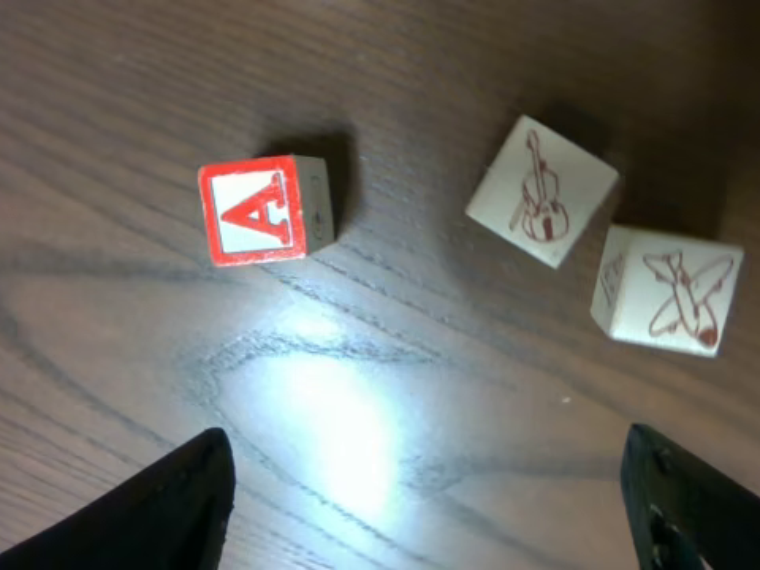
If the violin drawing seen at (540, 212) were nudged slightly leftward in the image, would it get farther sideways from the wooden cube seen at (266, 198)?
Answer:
No
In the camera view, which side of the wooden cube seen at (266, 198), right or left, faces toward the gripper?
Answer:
Right
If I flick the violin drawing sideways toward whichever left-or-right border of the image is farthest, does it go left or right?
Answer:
Left
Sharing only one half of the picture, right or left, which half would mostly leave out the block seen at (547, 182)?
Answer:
Left
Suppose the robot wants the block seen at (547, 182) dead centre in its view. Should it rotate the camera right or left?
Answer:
Right
